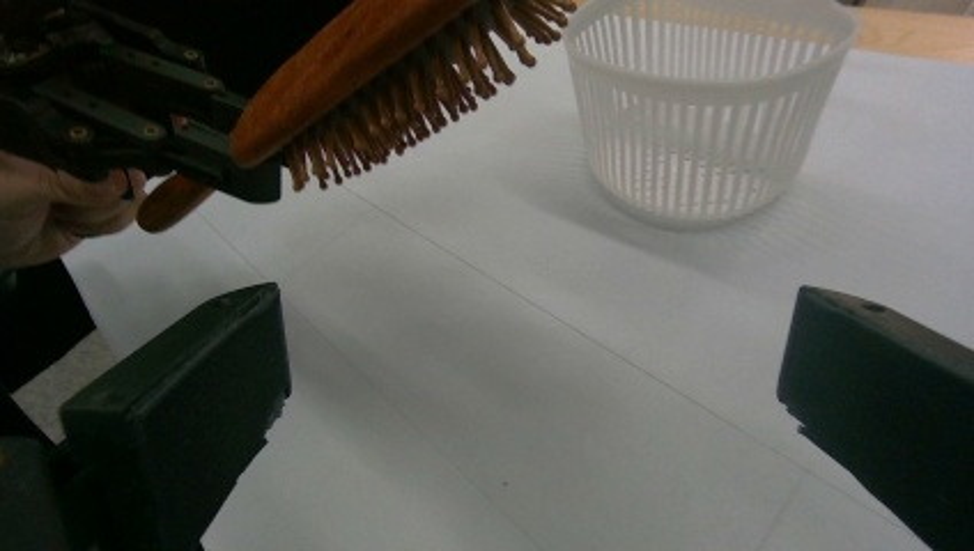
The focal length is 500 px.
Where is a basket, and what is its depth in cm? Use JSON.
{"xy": [694, 97], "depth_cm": 21.9}
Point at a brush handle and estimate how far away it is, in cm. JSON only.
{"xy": [377, 30], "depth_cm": 12.1}
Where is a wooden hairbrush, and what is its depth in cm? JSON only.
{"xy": [393, 70], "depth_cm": 12.9}
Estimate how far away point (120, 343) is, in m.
0.345
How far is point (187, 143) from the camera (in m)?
0.189
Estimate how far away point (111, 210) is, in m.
0.237
